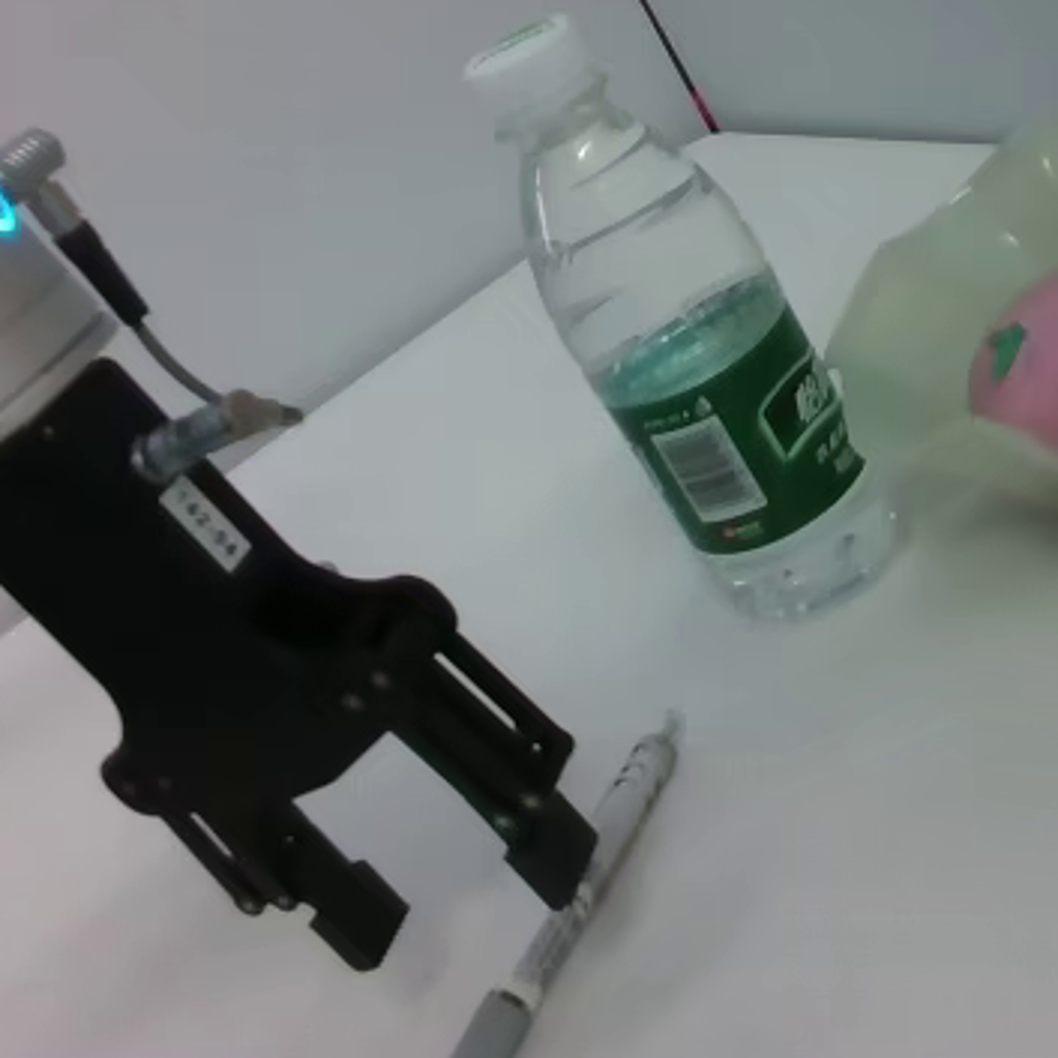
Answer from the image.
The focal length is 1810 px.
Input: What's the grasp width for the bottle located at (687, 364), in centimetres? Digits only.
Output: 5.7
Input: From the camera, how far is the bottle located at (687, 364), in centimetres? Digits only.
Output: 48.0
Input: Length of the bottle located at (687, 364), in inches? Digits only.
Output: 7.0
